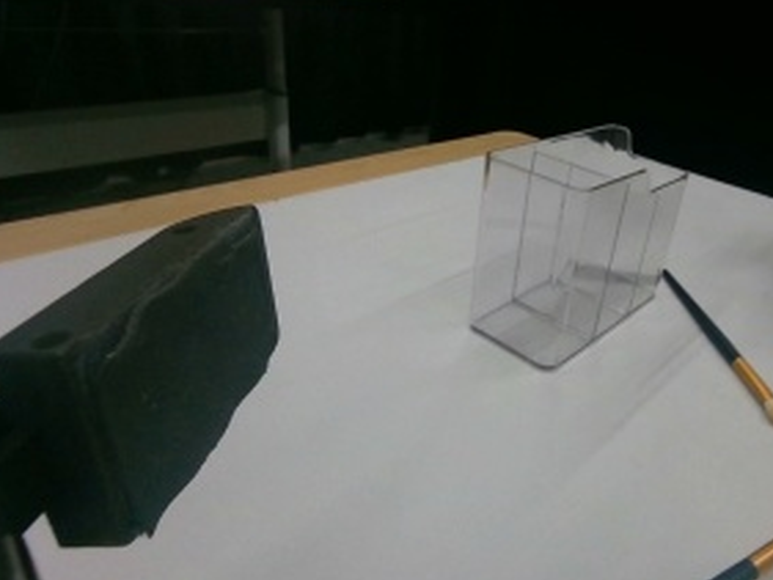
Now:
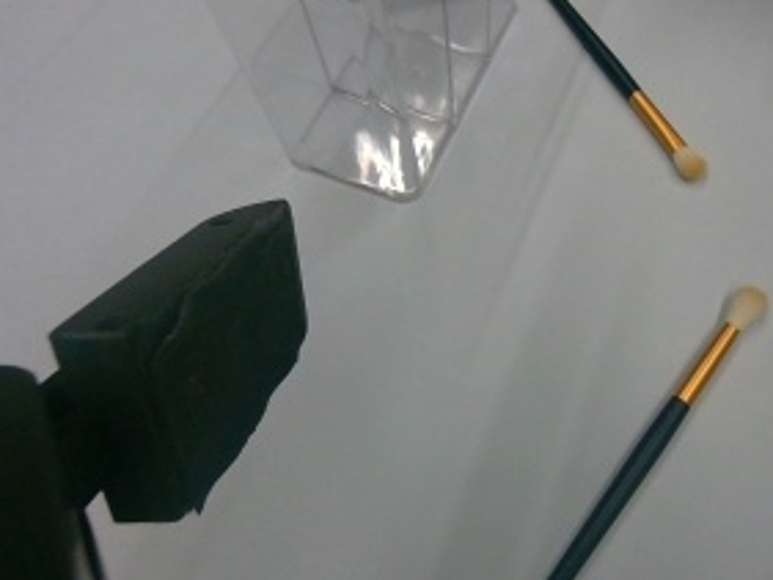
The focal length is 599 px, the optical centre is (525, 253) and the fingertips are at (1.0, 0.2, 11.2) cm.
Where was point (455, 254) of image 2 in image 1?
[570, 412]
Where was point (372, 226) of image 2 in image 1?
[513, 378]
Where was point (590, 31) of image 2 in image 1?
[708, 320]
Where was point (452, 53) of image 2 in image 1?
[603, 307]
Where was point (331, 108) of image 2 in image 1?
[508, 308]
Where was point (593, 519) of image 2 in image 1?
out of view
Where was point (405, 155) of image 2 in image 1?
[552, 346]
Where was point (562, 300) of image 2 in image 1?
[651, 468]
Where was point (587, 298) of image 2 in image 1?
[674, 472]
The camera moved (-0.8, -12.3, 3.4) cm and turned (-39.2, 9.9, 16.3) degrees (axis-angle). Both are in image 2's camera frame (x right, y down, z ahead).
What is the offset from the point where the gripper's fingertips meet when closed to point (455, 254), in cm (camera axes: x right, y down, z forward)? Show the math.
Same point in image 1: (570, 412)
Lens distortion: small
Without the rotation = (570, 412) rotated by (39.2, -9.9, -16.3) degrees = (445, -18)
Parallax in y = -18 − 254 = -272 px
Pixels from centre = -18 − 253 = -271 px
Depth = (focal length × move down − pixels from centre × move ahead) / parallax = (599 × (-12.3) − (-271) × 3.4) / (-272) = (-7367.7 − (-921.4)) / (-272) = -6446.3 / (-272) = 23.7 cm
Right of the camera = (x − centre x) × depth / focal length = (455 − 525) × 23.7 / 599 = -2.8 cm
Down from the camera = (y − centre y) × depth / focal length = (254 − 253) × 23.7 / 599 = 0.0 cm
Offset = (right, down, depth) − fingertips = (-2.8, 0.0, 23.7) − (1.0, 0.2, 11.2) = (-3.8, -0.2, 12.5) cm
Would closing now pinch that exact spot? no
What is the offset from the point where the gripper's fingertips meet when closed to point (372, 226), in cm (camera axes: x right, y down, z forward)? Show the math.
Same point in image 1: (513, 378)
Lens distortion: small
Without the rotation = (513, 378) rotated by (39.2, -9.9, -16.3) degrees = (374, -39)
Parallax in y = -39 − 226 = -265 px
Pixels from centre = -39 − 253 = -292 px
Depth = (focal length × move down − pixels from centre × move ahead) / parallax = (599 × (-12.3) − (-292) × 3.4) / (-265) = (-7367.7 − (-992.8)) / (-265) = -6374.9 / (-265) = 24.1 cm
Right of the camera = (x − centre x) × depth / focal length = (372 − 525) × 24.1 / 599 = -6.2 cm
Down from the camera = (y − centre y) × depth / focal length = (226 − 253) × 24.1 / 599 = -1.1 cm
Offset = (right, down, depth) − fingertips = (-6.2, -1.1, 24.1) − (1.0, 0.2, 11.2) = (-7.2, -1.3, 12.9) cm
Would closing now pinch that exact spot? no
